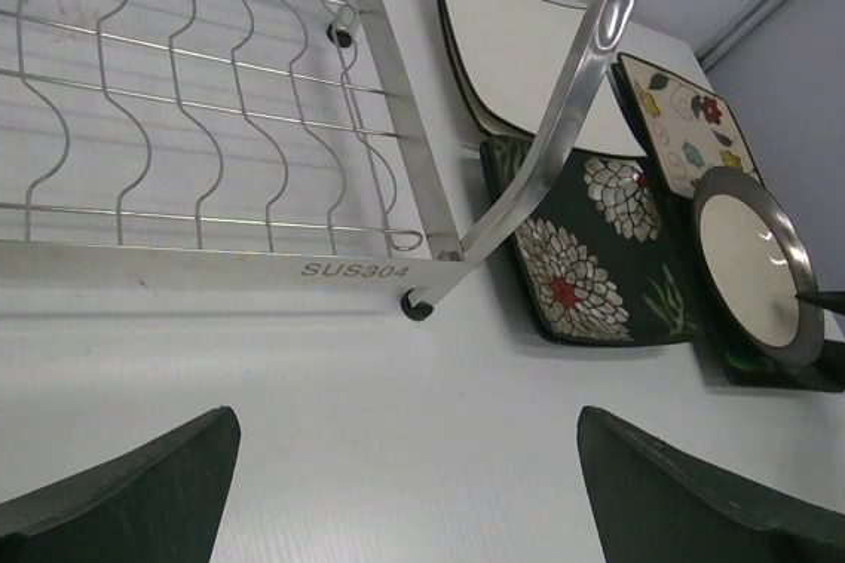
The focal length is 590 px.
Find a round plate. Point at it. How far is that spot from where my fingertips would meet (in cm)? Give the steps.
Where the fingertips would meet: at (405, 420), depth ≈ 14.9 cm
Round plate: at (753, 251), depth ≈ 63.7 cm
Ahead = object depth − fingertip depth = 63.7 − 14.9 = 48.8 cm
Right of the fingertips ≈ 37.9 cm
Down from the fingertips ≈ -12.9 cm
Total distance = √(ahead² + right² + down²) = √(48.8² + 37.9² + (-12.9)²) = 63.1 cm
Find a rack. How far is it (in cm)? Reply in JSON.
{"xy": [195, 137], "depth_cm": 38.2}
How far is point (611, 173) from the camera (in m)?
0.56
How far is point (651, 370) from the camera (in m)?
0.51
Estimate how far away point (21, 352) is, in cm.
28.5
